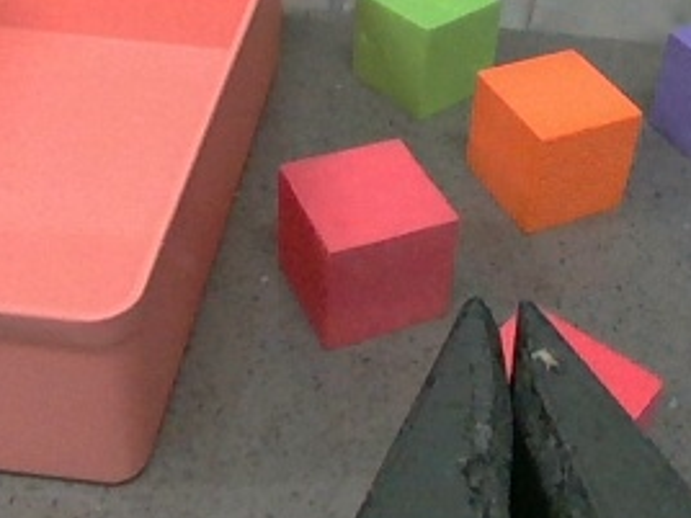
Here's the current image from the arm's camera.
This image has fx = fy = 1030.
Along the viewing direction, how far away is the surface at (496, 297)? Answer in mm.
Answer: Maybe 477 mm.
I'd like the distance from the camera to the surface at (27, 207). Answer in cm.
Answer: It's 51.0 cm away.
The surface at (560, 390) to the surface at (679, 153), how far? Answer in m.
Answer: Best guess: 0.520 m.
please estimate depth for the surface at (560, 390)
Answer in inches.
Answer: 3.3 in or so.
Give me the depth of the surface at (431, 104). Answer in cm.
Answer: About 58.0 cm.
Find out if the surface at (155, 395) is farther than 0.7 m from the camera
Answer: No
